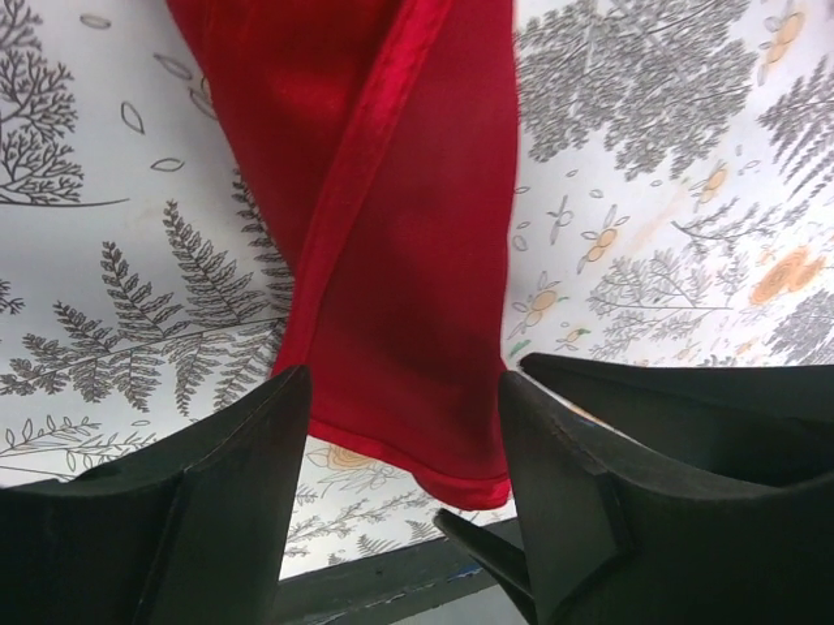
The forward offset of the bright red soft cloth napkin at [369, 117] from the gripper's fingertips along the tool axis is 1.7 cm.
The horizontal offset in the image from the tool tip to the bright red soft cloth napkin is 0.6 cm left.
